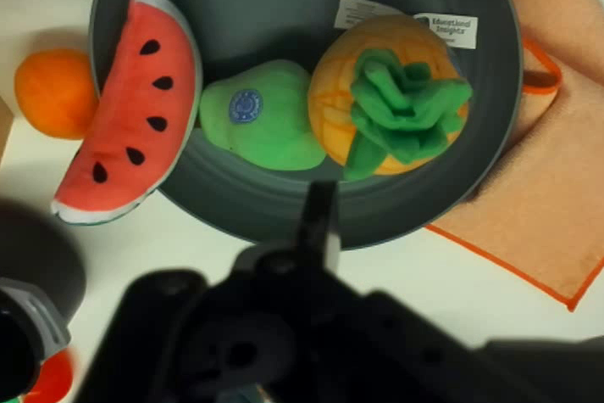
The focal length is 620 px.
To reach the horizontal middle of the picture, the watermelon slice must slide right.
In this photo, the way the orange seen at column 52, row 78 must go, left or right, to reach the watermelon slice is right.
